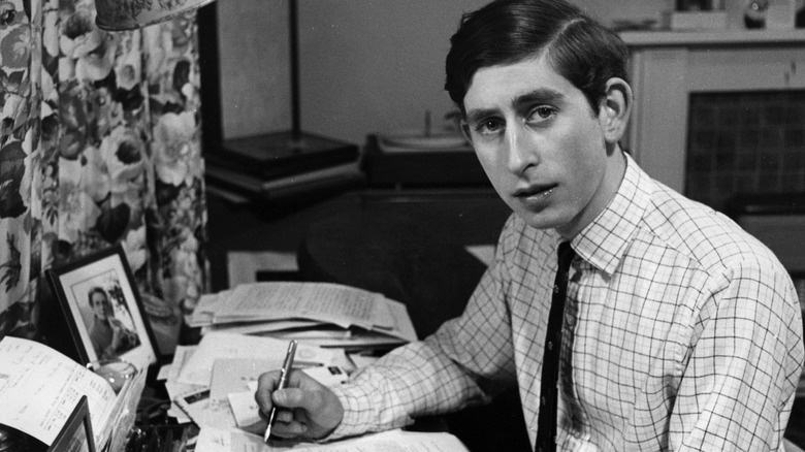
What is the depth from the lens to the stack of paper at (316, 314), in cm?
136.3
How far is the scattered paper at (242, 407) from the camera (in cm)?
110.8
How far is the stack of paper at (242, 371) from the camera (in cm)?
121.7
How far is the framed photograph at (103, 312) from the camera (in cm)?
127.2
